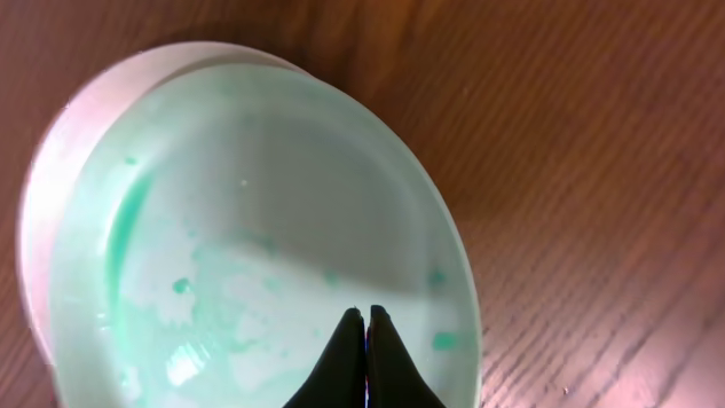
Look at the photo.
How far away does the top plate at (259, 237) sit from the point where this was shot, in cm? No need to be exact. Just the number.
16
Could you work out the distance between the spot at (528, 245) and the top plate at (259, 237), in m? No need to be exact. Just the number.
0.11
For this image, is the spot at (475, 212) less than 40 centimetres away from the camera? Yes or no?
yes
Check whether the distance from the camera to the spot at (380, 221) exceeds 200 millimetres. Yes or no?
no
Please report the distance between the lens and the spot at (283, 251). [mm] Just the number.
160
